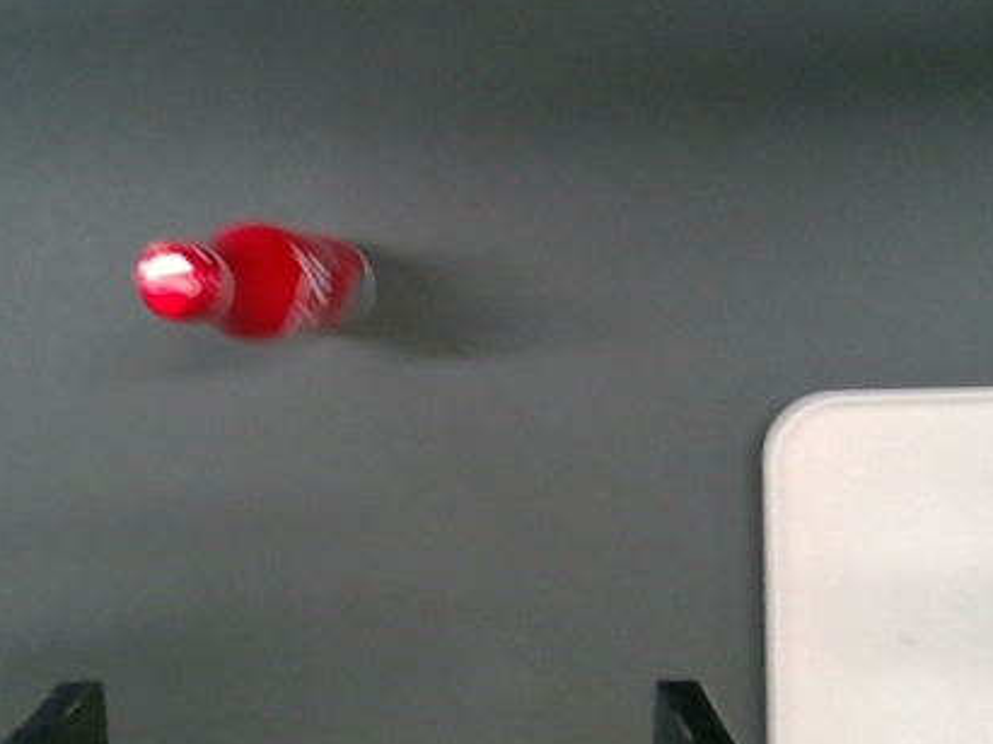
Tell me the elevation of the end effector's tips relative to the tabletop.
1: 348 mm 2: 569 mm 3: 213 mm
1
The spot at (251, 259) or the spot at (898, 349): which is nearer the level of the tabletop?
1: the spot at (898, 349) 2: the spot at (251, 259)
1
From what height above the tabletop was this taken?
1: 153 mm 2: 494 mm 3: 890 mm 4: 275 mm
2
